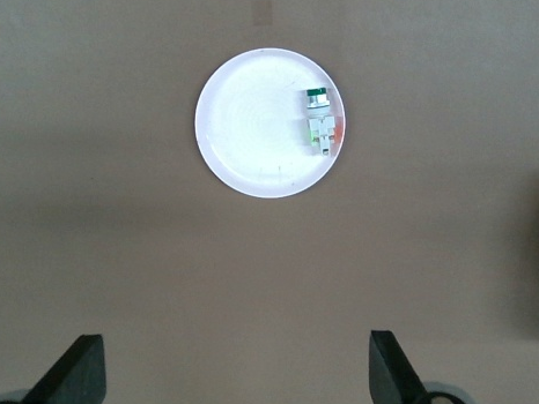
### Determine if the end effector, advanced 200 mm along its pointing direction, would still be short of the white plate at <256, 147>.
Yes.

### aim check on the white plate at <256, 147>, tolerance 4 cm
No.

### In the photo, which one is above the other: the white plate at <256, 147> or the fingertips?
The white plate at <256, 147>.

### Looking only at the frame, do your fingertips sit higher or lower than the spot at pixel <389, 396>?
Higher.

